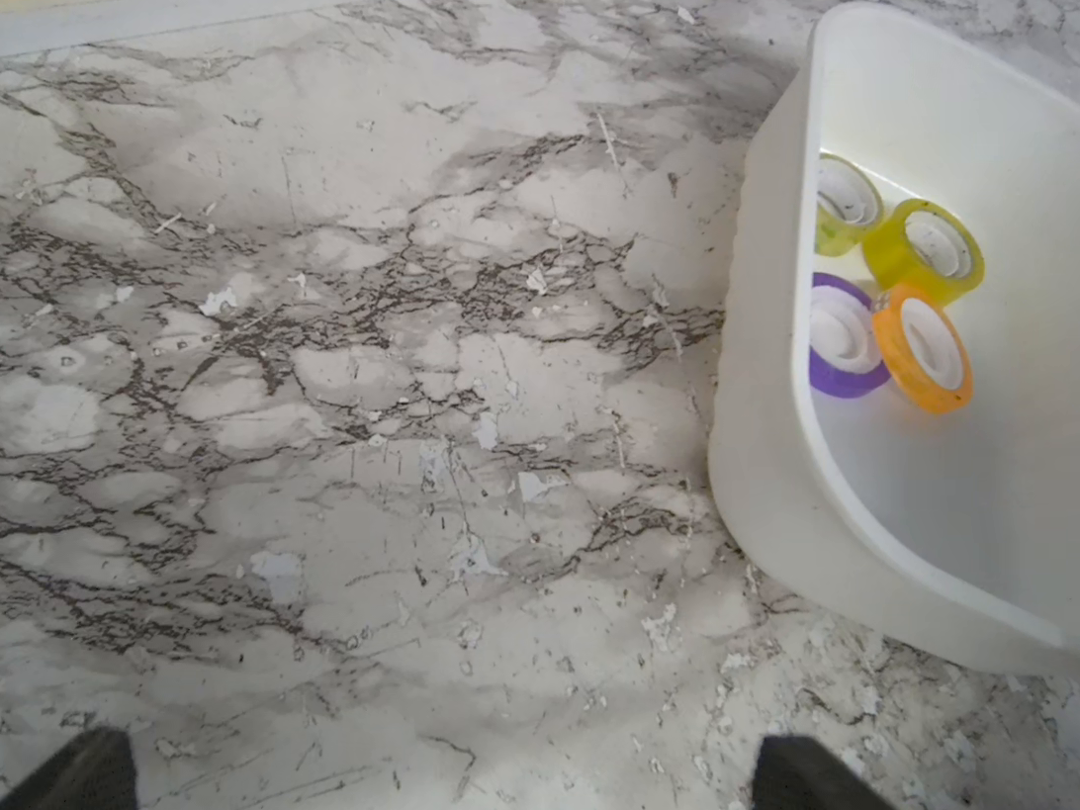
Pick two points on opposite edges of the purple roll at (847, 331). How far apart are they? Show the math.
True span ~ 4.9 cm
Edges: (847, 281), (849, 398)
Span in pixels = sqrt((849 - 847)**2 + (398 - 281)**2) = 117 px
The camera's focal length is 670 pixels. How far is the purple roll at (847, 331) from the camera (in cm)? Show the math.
Depth = focal length * true span / span in pixels = 670 * 4.9 / 117 = 28.1 cm
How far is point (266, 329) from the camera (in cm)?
22.3
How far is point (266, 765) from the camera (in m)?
0.176
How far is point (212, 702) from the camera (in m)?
0.178
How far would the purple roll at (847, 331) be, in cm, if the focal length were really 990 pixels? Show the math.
Depth = focal length * true span / span in pixels = 990 * 4.9 / 117 = 41.5 cm
